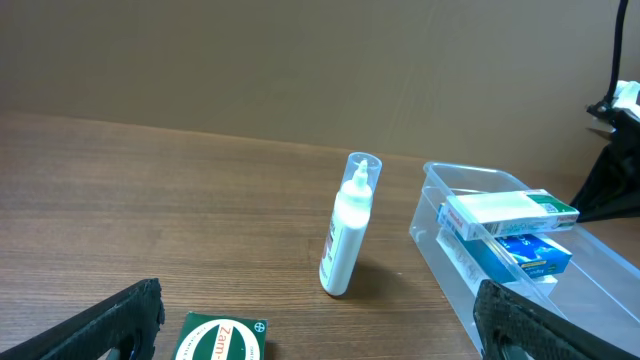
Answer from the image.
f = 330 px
<question>Is the green pack @ x=218, y=338 to the gripper's left or to its right? Answer in JSON.</question>
<answer>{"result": "left"}</answer>
<question>Is the container @ x=592, y=298 to the gripper's left or to its right? Answer in JSON.</question>
<answer>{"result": "right"}</answer>
<question>Is the white bottle @ x=354, y=198 to the gripper's left or to its right? Answer in JSON.</question>
<answer>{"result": "right"}</answer>
<question>Is the blue box @ x=541, y=256 to the gripper's left or to its right? Answer in JSON.</question>
<answer>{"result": "right"}</answer>
<question>According to the camera on the gripper, do we move up or down to point at the green pack @ x=218, y=338? Answer in JSON.</question>
<answer>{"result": "down"}</answer>
